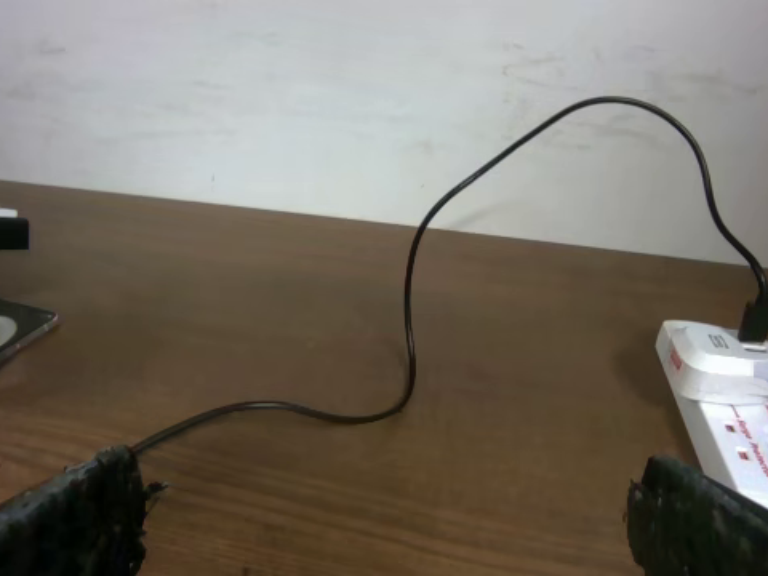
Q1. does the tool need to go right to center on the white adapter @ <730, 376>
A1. yes

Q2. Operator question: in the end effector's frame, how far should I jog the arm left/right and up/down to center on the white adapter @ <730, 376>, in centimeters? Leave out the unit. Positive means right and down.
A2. [21.0, 11.4]

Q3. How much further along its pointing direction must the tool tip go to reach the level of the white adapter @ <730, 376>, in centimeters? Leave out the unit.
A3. 20.0

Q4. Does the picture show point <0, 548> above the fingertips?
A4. no

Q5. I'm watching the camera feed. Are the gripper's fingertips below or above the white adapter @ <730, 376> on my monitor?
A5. below

